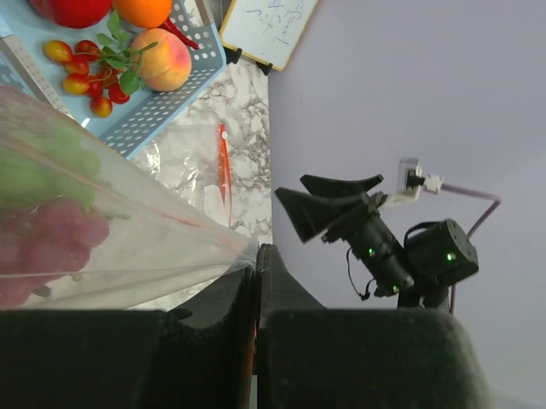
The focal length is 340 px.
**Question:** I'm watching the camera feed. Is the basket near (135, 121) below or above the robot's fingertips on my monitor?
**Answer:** Above

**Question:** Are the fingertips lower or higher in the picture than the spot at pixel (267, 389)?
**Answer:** Higher

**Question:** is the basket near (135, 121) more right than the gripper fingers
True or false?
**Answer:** False

